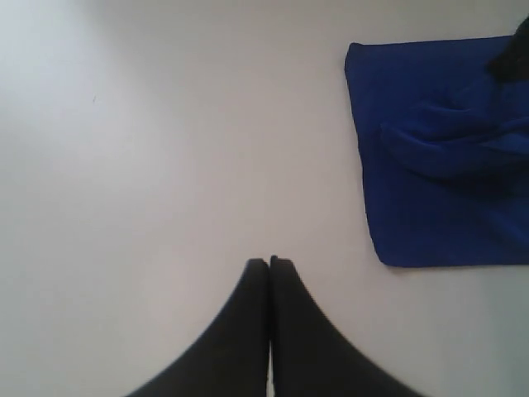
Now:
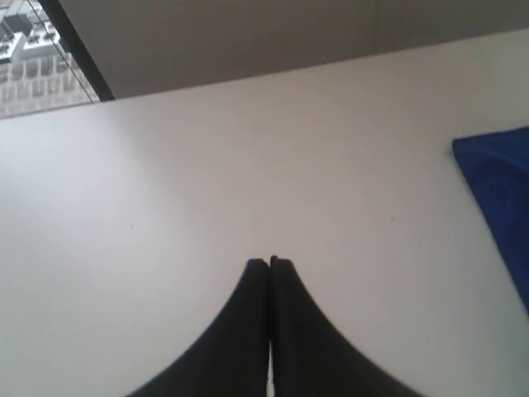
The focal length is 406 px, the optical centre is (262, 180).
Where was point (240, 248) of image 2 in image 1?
[214, 133]
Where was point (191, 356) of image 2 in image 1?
on the gripper
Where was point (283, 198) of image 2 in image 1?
[261, 83]
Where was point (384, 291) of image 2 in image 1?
[359, 179]
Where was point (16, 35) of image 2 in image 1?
out of view
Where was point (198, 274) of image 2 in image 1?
[170, 158]
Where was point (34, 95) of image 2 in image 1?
out of view
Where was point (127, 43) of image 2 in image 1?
out of view
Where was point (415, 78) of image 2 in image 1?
out of view
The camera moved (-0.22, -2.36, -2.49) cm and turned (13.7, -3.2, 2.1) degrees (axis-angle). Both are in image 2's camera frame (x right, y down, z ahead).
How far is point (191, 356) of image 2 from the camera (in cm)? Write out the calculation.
Match in image 1: it moves with the camera, so can't triangulate
Depth by eye ≈ 7.2 cm
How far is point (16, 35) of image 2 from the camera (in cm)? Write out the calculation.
Match in image 1: out of view, so can't triangulate
Depth by eye ≈ 206.4 cm
